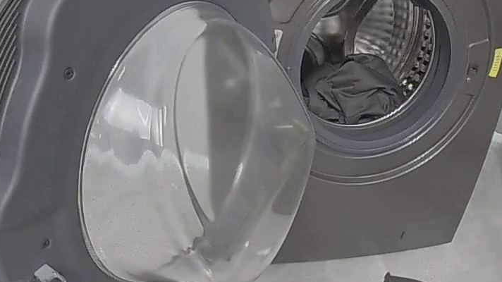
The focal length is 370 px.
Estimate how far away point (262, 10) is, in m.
0.453
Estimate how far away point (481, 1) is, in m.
0.520
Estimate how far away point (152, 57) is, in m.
0.274
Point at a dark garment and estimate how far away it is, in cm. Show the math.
Pixel: (356, 90)
Edges: (343, 61), (362, 122)
Size in the image = sqrt((362 - 343)**2 + (122 - 61)**2) = 64 px
True size ~ 13.1 cm
Depth = focal length * true size / size in the image = 370 * 13.1 / 64 = 75.7 cm
